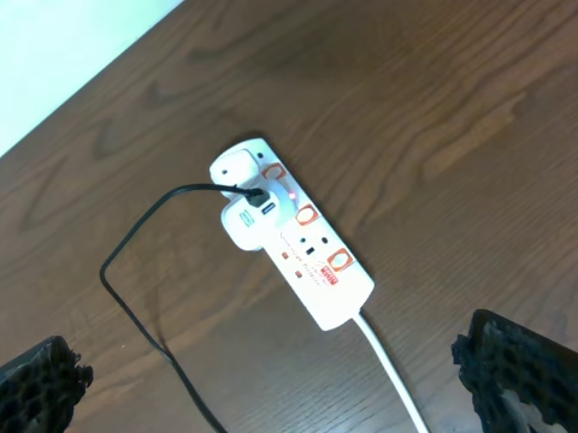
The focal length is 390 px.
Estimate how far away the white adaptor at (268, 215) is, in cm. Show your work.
True span: about 20.6 cm
Edge pixels: (221, 154), (348, 319)
Apparent span = sqrt((348 - 221)^2 + (319 - 154)^2) = 208 px
Depth = focal length * true span / apparent span = 390 * 20.6 / 208 = 38.6 cm
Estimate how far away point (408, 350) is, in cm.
36.4
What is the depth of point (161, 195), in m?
0.451
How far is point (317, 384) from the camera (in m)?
0.381
